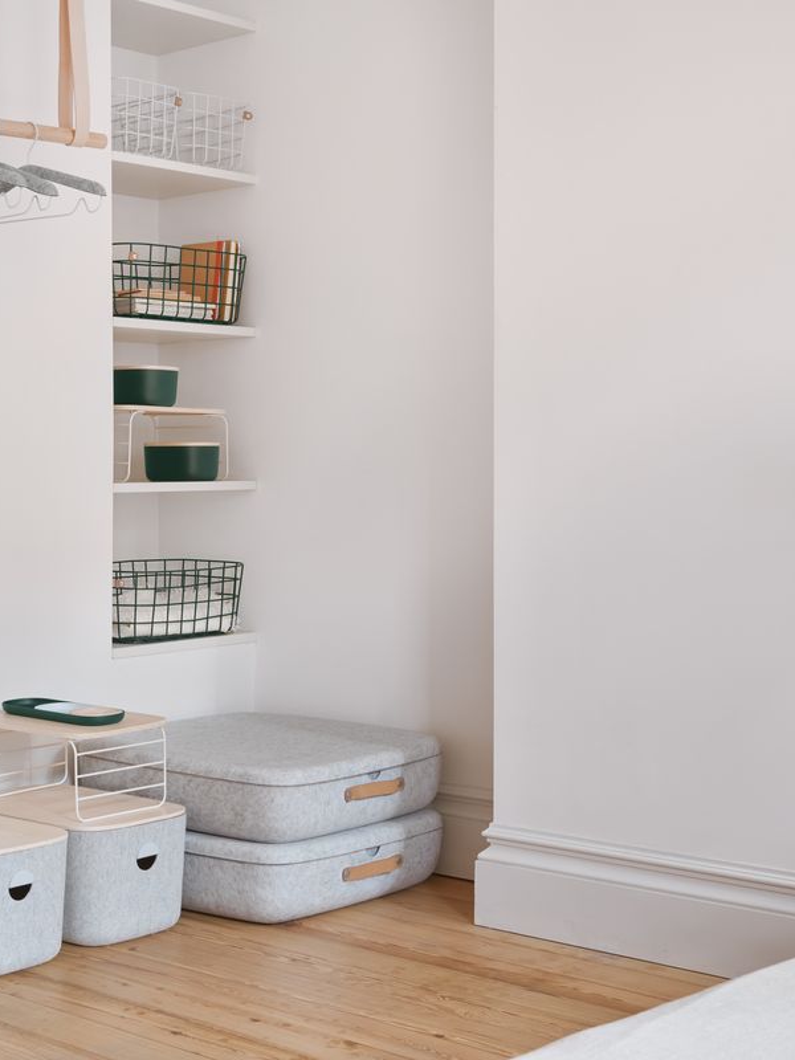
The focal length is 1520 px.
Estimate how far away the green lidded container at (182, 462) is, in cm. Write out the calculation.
Endpoints: (143, 463), (220, 461)
Physical span ≈ 18.5 cm
Span in pixels = √((220 - 143)² + (463 - 461)²) = 77 px
Distance = focal length × physical span / span in pixels = 1520 × 18.5 / 77 = 365.2 cm
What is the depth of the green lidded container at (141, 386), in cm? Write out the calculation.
Endpoints: (112, 384), (178, 386)
Physical span ≈ 15.6 cm
Span in pixels = √((178 - 112)² + (386 - 384)²) = 66 px
Distance = focal length × physical span / span in pixels = 1520 × 15.6 / 66 = 359.3 cm
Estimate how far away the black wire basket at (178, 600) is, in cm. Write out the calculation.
Endpoints: (112, 600), (240, 600)
Physical span ≈ 32.0 cm
Span in pixels = 240 - 112 = 128 px
Distance = focal length × physical span / span in pixels = 1520 × 32.0 / 128 = 380.0 cm
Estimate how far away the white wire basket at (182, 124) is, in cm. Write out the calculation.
Endpoints: (111, 113), (247, 135)
Physical span ≈ 35.6 cm
Span in pixels = √((247 - 111)² + (135 - 113)²) = 138 px
Distance = focal length × physical span / span in pixels = 1520 × 35.6 / 138 = 392.1 cm
